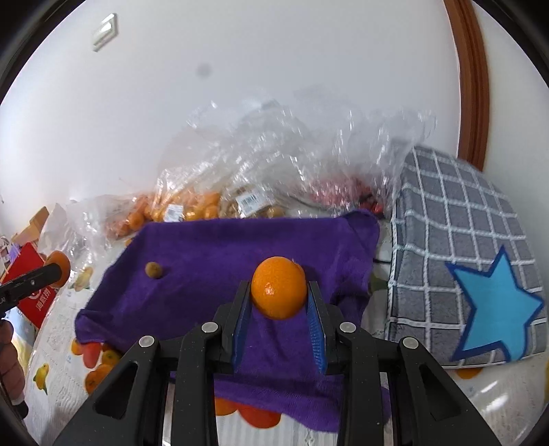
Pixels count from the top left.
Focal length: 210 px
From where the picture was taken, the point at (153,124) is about 14.1in away.
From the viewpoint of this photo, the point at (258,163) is 12.9in away.
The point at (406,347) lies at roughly 2.4in from the camera.
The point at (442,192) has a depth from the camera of 8.7in.
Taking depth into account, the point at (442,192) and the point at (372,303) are 7.1in apart.
